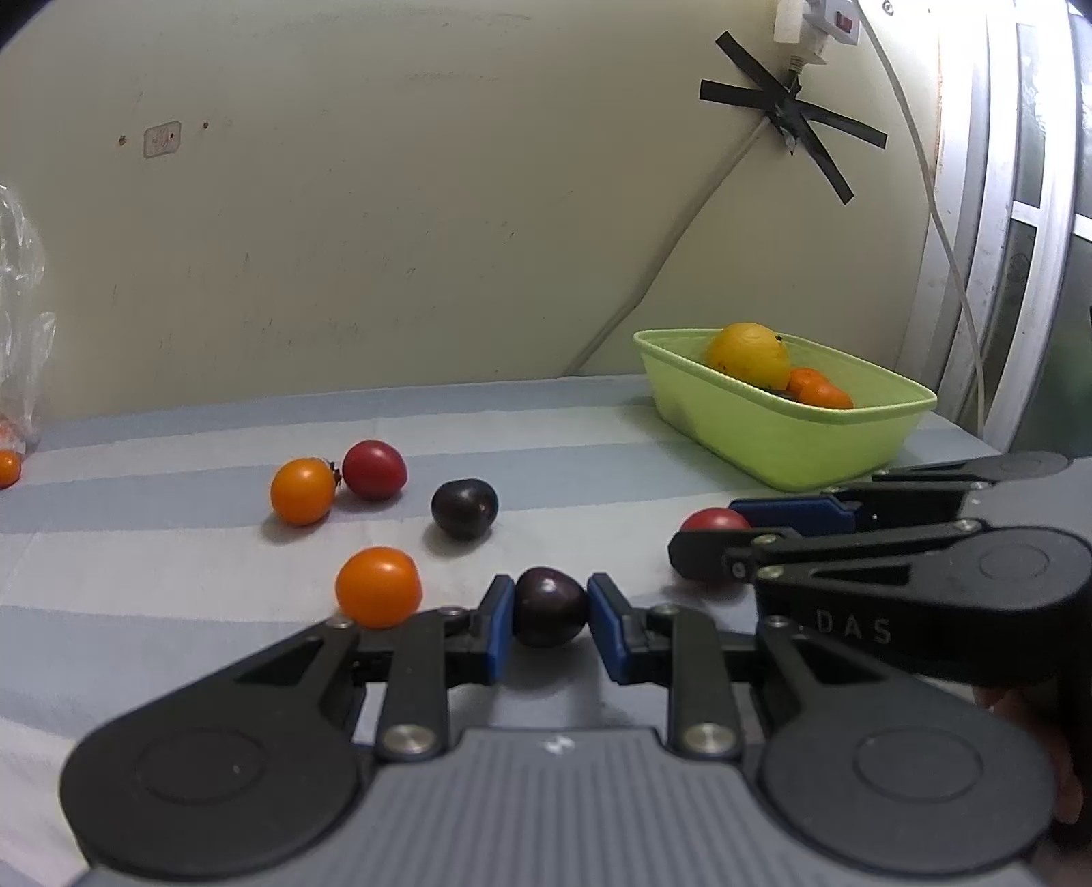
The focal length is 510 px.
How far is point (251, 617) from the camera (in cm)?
15.9
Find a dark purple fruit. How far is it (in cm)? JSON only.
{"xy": [550, 606], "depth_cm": 14.2}
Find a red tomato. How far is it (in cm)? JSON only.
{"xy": [374, 469], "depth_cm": 22.3}
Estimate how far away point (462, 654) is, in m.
0.101
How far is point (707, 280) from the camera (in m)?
0.409
